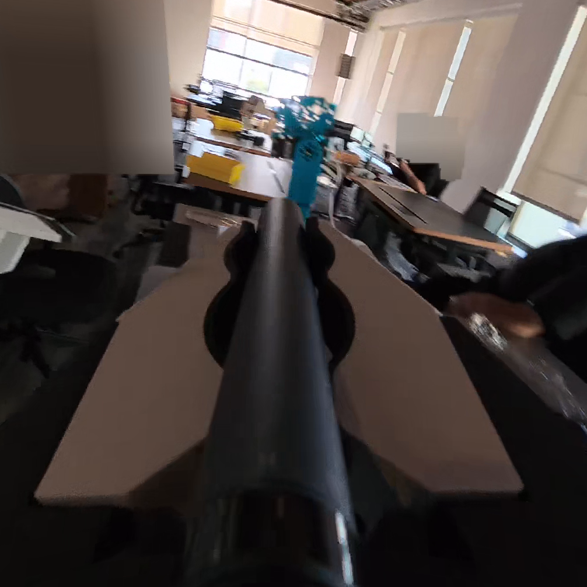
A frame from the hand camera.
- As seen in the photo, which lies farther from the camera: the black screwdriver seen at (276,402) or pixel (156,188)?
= pixel (156,188)
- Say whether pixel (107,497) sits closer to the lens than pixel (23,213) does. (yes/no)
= Yes
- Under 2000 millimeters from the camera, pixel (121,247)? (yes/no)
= No
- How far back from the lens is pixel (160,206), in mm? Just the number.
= 2901
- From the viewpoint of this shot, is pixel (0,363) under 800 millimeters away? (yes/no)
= No
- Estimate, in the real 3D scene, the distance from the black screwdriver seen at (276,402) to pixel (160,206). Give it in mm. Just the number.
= 3013
